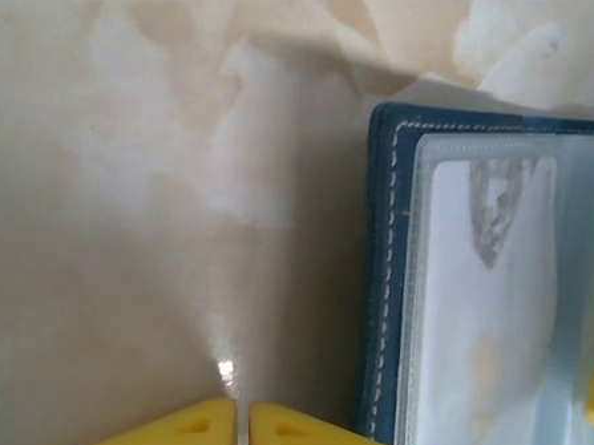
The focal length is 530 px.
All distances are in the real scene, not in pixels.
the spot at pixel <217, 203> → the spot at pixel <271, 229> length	1.2 cm
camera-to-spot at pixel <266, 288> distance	9.6 cm
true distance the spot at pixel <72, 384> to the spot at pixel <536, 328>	10.1 cm
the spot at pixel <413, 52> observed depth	11.0 cm
